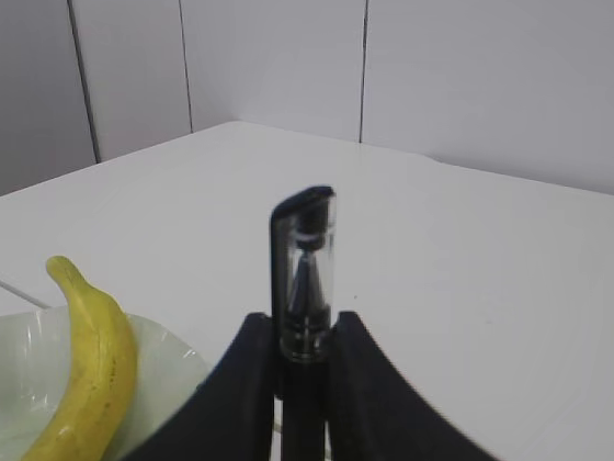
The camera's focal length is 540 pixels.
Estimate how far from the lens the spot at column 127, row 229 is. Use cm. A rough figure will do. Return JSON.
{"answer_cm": 63}
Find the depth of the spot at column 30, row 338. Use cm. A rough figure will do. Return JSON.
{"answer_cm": 38}
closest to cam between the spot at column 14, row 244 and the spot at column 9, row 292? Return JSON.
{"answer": "spot at column 9, row 292"}
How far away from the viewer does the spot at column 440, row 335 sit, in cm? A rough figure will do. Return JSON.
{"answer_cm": 45}
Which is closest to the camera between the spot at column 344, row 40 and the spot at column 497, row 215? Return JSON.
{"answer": "spot at column 497, row 215"}
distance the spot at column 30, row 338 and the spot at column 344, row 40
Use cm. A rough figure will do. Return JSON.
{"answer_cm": 67}
